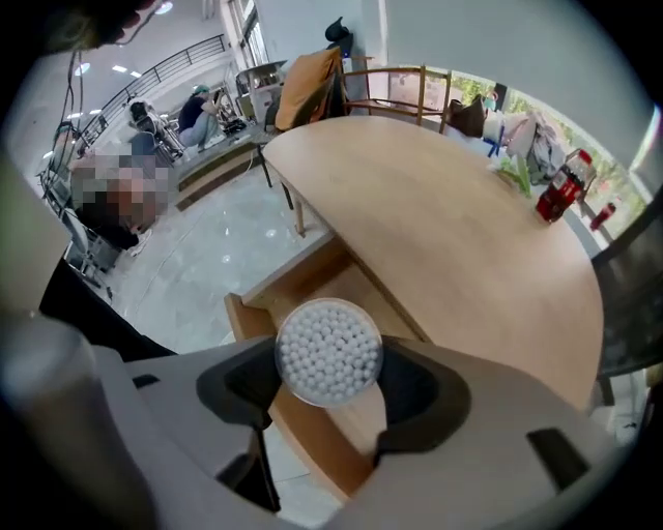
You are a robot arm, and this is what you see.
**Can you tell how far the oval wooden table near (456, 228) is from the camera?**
16.7 centimetres

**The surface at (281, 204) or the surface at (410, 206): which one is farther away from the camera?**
the surface at (281, 204)

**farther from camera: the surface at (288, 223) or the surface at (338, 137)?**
the surface at (288, 223)

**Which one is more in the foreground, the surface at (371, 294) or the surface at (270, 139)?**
the surface at (371, 294)

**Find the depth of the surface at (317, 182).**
24.7 centimetres

